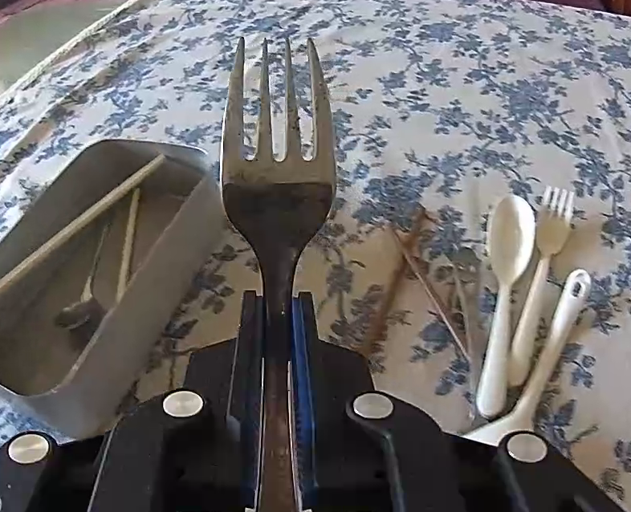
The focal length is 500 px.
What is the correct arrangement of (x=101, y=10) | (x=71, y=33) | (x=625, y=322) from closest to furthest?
1. (x=625, y=322)
2. (x=71, y=33)
3. (x=101, y=10)

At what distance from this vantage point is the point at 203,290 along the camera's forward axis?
319 mm

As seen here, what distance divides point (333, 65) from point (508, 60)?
19.6cm

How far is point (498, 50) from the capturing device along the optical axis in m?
0.502

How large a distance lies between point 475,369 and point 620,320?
10.3 centimetres

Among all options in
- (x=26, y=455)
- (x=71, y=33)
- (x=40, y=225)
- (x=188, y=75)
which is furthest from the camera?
(x=71, y=33)

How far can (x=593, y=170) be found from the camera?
35.8cm

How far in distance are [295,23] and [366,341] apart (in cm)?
47.0

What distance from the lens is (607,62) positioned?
0.470 m

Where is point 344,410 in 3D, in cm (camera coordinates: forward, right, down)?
(8.4, 0.5, 2.7)

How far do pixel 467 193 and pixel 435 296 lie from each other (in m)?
0.099

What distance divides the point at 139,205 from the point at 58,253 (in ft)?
0.253

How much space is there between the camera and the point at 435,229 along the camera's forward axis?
335mm

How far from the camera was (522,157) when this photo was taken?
0.376 meters

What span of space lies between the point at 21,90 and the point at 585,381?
2.331 feet

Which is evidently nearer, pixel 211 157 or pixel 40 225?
pixel 40 225

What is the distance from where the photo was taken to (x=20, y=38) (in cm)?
73.3

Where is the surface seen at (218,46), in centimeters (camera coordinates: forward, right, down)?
(57.3, -12.0, -26.2)

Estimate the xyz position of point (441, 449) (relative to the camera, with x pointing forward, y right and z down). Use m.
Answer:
(0.074, 0.020, 0.031)

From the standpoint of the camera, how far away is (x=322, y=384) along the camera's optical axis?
0.090 meters

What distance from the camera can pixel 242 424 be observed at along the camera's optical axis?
80mm

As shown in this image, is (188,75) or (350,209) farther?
(188,75)

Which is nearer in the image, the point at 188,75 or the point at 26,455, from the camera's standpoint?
the point at 26,455
